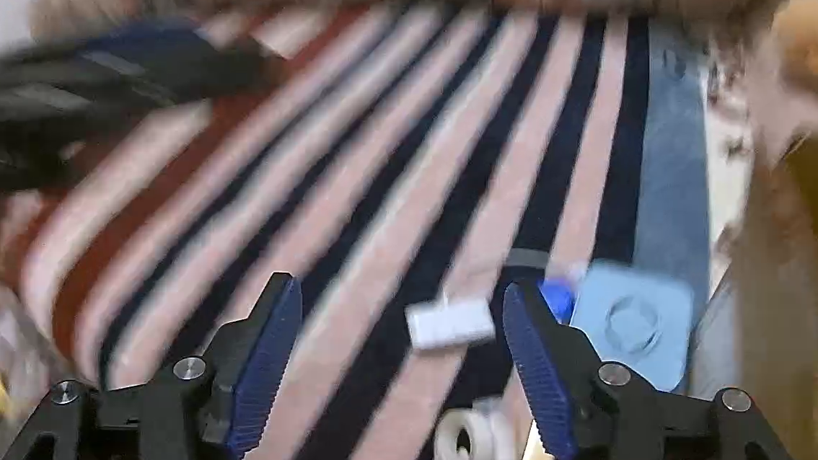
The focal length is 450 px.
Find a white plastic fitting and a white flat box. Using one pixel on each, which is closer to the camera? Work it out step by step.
White plastic fitting: pixel (470, 456), depth ≈ 20.5 cm
White flat box: pixel (450, 324), depth ≈ 27.2 cm
Compare the depths: 20.5 < 27.2
Closer: white plastic fitting
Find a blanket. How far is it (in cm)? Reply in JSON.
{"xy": [398, 149], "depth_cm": 41.9}
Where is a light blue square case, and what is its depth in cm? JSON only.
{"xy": [632, 326], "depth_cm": 23.5}
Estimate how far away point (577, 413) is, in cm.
6.6
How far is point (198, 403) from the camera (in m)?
0.069
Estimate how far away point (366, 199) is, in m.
0.377
